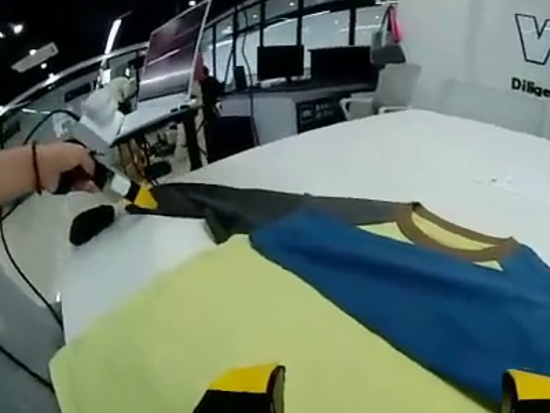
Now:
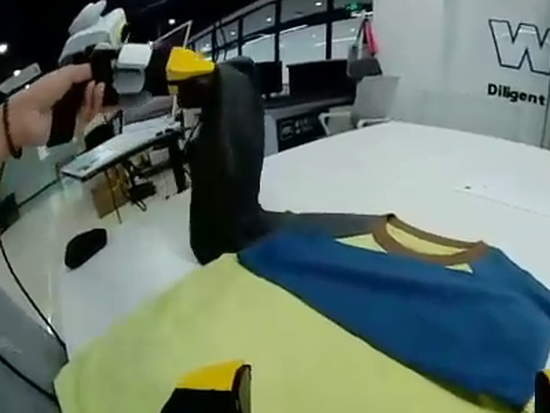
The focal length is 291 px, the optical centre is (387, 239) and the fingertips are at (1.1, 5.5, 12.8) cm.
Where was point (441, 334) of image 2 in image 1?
[468, 336]
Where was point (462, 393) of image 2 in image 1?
[484, 401]
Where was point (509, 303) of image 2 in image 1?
[539, 306]
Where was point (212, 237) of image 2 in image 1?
[225, 218]
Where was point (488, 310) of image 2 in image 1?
[517, 313]
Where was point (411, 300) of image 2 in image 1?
[436, 298]
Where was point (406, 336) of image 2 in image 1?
[427, 336]
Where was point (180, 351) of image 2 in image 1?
[186, 339]
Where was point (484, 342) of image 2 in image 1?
[511, 347]
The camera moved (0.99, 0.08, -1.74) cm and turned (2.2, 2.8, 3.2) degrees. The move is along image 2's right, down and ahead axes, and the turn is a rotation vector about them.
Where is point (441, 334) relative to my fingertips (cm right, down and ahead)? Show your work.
Same point in image 1: (468, 336)
Lens distortion: too large to triangulate
Estimated depth ~ 21.2 cm
Right of the camera ~ 4.2 cm
Down from the camera ~ 7.3 cm
From the fingertips = (right, down, depth) - fingertips = (4.2, 7.3, 21.2) - (1.1, 5.5, 12.8) = (3.1, 1.8, 8.4) cm
Between the fingers? no
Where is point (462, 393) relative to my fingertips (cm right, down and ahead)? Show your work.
Same point in image 1: (484, 401)
Lens distortion: too large to triangulate
Estimated depth ~ 17.2 cm
Right of the camera ~ 5.1 cm
Down from the camera ~ 10.4 cm
From the fingertips = (right, down, depth) - fingertips = (5.1, 10.4, 17.2) - (1.1, 5.5, 12.8) = (4.0, 4.9, 4.4) cm
Between the fingers? no
